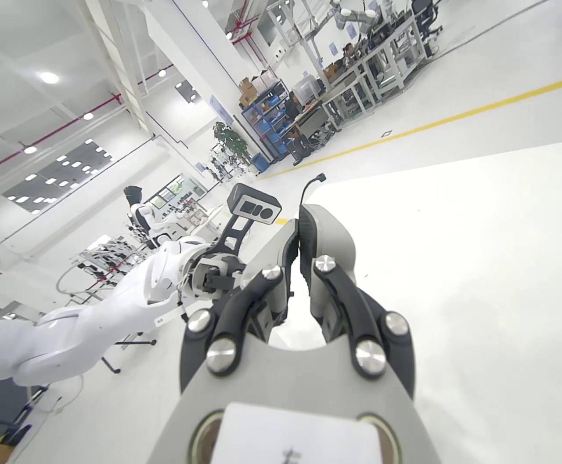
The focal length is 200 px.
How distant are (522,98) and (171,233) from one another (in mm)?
3937

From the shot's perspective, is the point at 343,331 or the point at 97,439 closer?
the point at 343,331

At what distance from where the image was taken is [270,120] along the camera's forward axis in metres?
4.41

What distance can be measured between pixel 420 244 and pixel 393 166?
1746 millimetres

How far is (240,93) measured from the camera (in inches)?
169.85

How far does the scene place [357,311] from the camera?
0.230 feet

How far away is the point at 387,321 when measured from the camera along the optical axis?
69mm

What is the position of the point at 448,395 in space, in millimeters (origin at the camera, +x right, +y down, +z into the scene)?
(184, 217, 238)

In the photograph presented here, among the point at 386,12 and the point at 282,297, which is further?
the point at 386,12

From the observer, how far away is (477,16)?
3.48m

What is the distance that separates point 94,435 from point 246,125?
4899 mm

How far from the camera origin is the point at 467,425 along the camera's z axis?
0.21m

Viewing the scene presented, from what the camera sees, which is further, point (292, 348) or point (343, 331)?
point (292, 348)

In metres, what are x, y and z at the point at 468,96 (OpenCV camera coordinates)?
(1.735, -1.229, 1.988)

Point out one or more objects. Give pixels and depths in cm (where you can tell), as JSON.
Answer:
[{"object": "white table", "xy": [440, 228], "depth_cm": 40.3}, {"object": "black zip tie", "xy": [321, 177]}]

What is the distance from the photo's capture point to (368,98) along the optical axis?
338.4 centimetres

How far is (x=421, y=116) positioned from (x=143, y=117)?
7.41 m

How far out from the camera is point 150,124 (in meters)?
6.07
